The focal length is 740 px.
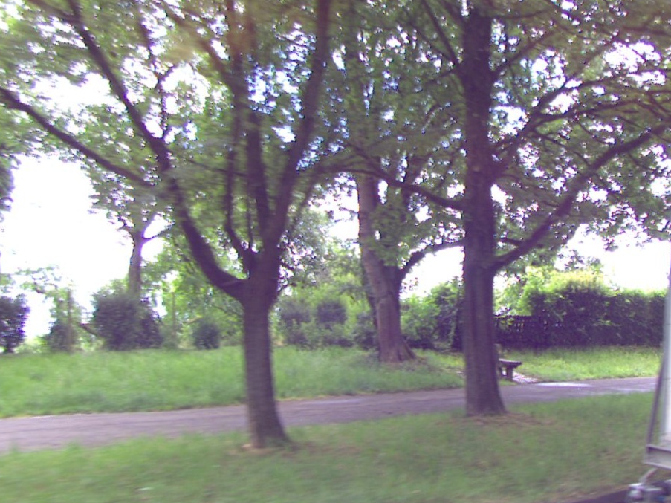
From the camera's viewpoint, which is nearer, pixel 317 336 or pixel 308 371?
pixel 308 371

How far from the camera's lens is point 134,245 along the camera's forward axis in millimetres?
23527

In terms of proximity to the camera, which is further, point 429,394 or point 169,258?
point 169,258

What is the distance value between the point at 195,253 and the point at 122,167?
2.95 m

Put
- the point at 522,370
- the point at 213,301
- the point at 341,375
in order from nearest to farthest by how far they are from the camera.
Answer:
the point at 341,375 < the point at 522,370 < the point at 213,301

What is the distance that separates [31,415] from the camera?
11407 mm

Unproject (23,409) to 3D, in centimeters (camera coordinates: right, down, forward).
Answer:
(-483, 238, 1177)

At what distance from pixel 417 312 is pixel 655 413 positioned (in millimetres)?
16437

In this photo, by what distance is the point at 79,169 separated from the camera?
29.8 feet

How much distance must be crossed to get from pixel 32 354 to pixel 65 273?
1691cm

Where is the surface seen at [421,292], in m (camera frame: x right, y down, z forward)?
(2.68, 1.21, 22.58)

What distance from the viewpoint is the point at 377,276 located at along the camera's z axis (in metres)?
17.4

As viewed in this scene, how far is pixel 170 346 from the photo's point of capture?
19.6 m

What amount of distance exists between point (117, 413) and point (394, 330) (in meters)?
7.78

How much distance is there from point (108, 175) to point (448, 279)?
417 centimetres

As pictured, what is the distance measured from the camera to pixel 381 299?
57.2 ft

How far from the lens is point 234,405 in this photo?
12.6 metres

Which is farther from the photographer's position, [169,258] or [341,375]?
[169,258]

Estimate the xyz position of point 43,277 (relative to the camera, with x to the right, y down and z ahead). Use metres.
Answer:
(-12.92, 1.18, 34.06)

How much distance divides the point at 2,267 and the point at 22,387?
1746cm

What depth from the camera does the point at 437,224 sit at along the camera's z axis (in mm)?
12380

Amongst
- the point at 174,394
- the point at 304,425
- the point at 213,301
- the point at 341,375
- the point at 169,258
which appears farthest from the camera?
the point at 213,301

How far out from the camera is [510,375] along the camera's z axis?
59.1ft
